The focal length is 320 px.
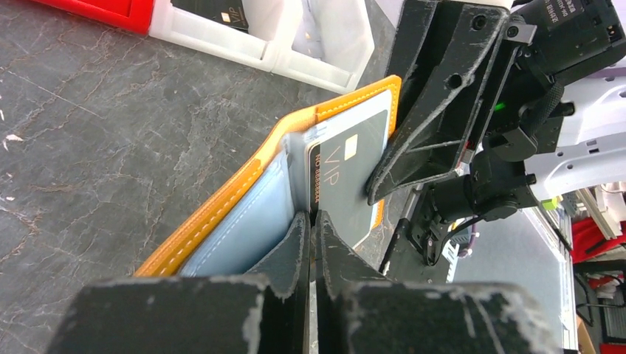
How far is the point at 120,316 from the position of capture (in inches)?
1.24

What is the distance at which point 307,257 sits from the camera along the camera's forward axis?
9.3 cm

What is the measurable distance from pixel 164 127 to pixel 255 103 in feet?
0.342

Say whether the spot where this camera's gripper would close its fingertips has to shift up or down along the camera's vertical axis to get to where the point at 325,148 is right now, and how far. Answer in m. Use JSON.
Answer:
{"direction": "up", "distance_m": 0.031}

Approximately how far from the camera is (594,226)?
4.097 feet

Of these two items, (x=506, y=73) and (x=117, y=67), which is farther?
(x=117, y=67)

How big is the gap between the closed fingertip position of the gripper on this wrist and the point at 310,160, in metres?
0.036

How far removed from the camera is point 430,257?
45.5 centimetres

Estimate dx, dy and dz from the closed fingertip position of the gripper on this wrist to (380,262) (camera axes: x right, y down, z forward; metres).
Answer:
(0.080, 0.087, 0.251)

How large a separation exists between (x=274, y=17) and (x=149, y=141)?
0.176 meters

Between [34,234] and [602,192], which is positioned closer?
[34,234]

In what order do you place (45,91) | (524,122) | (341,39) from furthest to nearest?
(341,39)
(524,122)
(45,91)

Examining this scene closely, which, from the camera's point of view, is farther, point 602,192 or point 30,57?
point 602,192

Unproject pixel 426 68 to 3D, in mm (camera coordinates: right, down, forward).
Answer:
(65, -66, 191)

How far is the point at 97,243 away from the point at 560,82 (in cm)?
36.7

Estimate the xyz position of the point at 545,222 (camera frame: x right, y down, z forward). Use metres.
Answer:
(0.590, 0.116, 0.823)

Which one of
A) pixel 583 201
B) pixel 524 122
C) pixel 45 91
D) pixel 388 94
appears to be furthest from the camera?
pixel 583 201

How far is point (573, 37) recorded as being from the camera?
0.210 meters

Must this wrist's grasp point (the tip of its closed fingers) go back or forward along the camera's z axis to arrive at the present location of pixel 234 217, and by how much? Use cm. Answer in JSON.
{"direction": "back", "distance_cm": 4.6}

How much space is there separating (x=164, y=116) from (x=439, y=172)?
0.234m

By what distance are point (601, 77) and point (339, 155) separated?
27.2 centimetres

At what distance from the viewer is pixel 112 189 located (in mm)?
241

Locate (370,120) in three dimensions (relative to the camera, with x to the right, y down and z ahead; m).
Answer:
(0.025, -0.027, 0.152)

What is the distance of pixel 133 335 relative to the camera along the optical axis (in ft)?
0.100

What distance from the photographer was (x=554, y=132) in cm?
28.6

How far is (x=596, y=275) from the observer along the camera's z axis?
10.350ft

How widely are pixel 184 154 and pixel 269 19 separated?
16.8 centimetres
